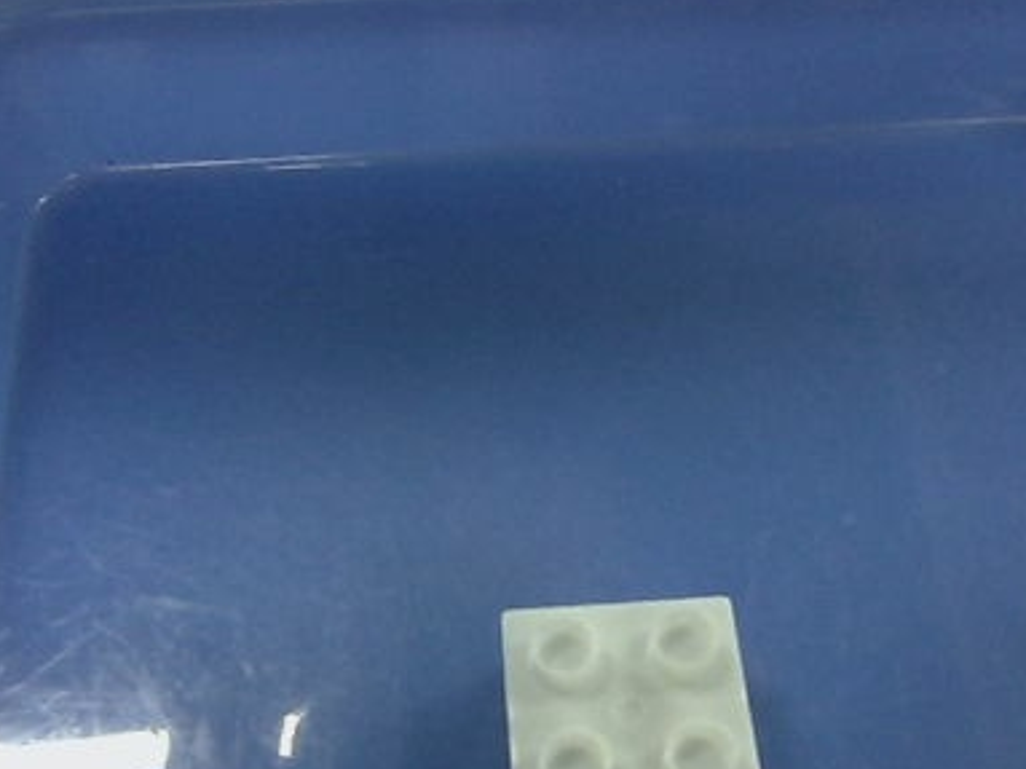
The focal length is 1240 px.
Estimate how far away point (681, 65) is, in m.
0.237
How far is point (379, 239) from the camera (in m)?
0.231
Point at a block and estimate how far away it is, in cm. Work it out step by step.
Position in the image: (636, 716)
Opposite edges: (510, 732), (748, 717)
Size in the image = sqrt((748 - 510)^2 + (732 - 717)^2) = 238 px
Physical size: about 3.1 cm
Depth = focal length * physical size / size in the image = 1240 * 3.1 / 238 = 16.2 cm
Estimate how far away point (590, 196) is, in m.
0.238
